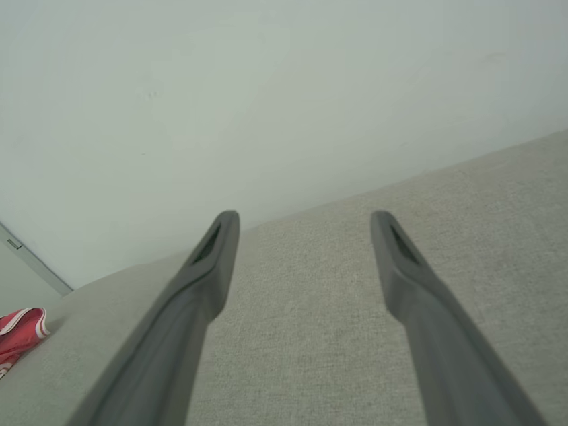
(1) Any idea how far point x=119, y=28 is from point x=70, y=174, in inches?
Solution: 14.6 inches or so.
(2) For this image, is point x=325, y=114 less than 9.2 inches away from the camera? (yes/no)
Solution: No.
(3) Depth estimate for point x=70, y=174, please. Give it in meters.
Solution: 0.762 meters or so.
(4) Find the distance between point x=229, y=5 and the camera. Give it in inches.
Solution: 19.7 inches or so.
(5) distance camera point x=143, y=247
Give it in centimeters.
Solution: 84.1 centimeters, roughly.
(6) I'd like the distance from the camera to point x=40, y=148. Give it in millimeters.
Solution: It's 740 millimeters away.
